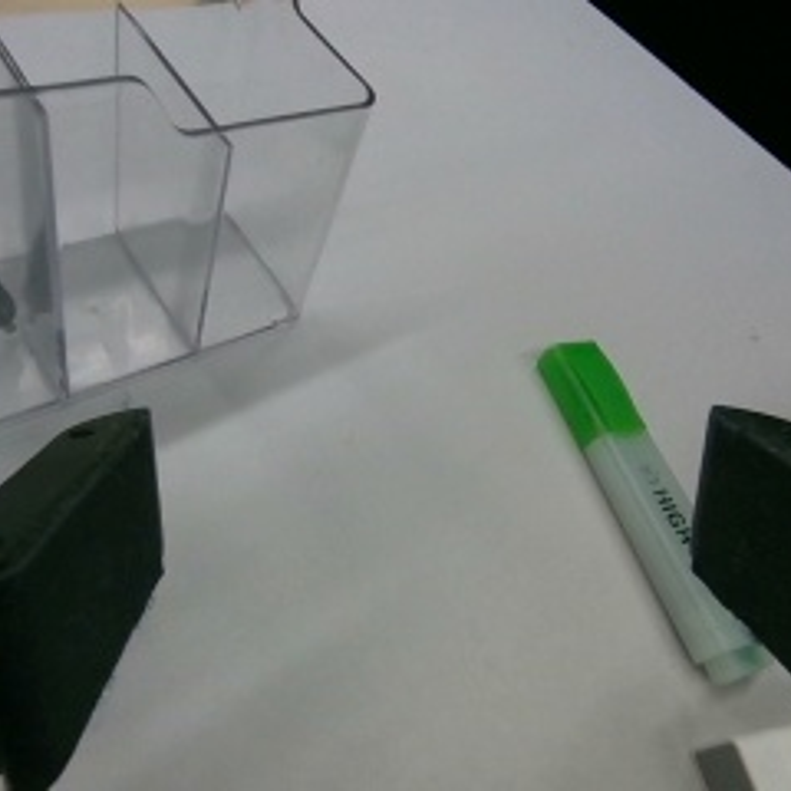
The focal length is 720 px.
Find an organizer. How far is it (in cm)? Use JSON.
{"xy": [126, 140], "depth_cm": 14.4}
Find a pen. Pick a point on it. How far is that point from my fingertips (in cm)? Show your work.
Where the fingertips would meet: pixel (432, 443), depth ≈ 11.4 cm
Pen: pixel (647, 499), depth ≈ 22.8 cm
Forward = object depth - fingertip depth = 22.8 - 11.4 = 11.4 cm
Right of the fingertips ≈ 7.9 cm
Down from the fingertips ≈ 2.5 cm
Distance = sqrt(forward^2 + right^2 + down^2) = sqrt(11.4^2 + 7.9^2 + 2.5^2) = 14.1 cm
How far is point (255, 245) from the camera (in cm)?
19.8
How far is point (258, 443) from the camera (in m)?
0.216
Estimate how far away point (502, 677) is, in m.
0.195
